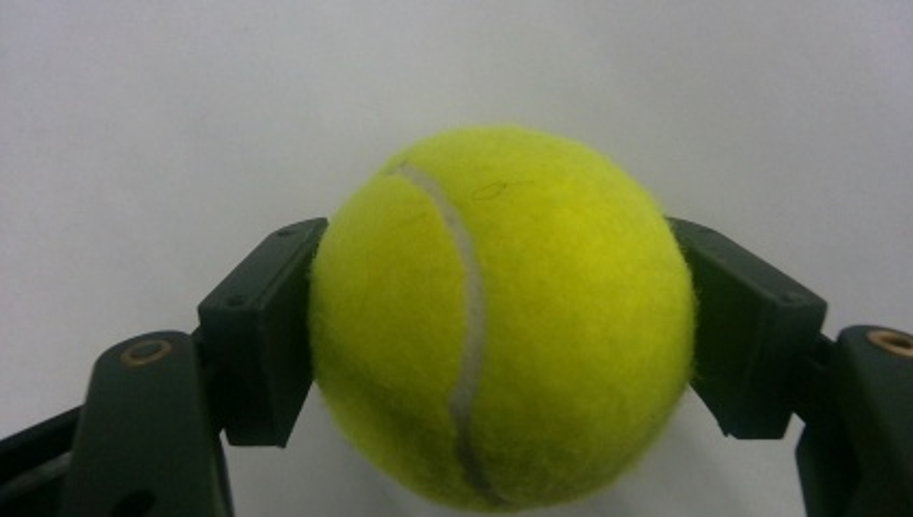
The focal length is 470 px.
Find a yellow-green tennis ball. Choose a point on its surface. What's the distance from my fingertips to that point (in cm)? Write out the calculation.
Where the fingertips would meet: pixel (492, 285), depth ≈ 11.2 cm
Yellow-green tennis ball: pixel (502, 311), depth ≈ 6.2 cm
Forward = object depth - fingertip depth = 6.2 - 11.2 = -5.0 cm
Right of the fingertips ≈ -0.3 cm
Down from the fingertips ≈ 0.0 cm
Straight-line distance = sqrt(forward^2 + right^2 + down^2) = sqrt((-5.0)^2 + (-0.3)^2 + 0.0^2) = 5.0 cm
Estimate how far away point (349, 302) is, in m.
0.070
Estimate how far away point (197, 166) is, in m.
0.131
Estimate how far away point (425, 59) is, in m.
0.131
